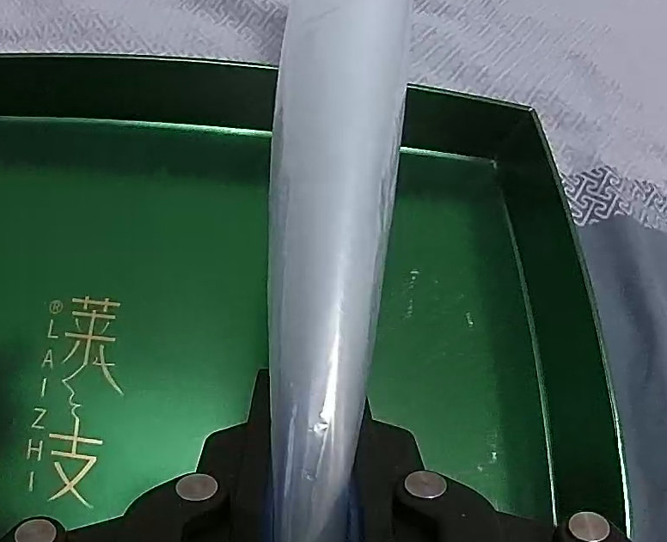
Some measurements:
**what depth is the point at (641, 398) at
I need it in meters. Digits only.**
0.186

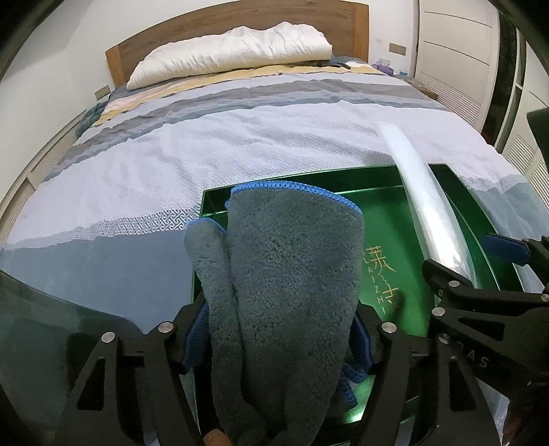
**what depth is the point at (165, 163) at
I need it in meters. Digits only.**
0.297

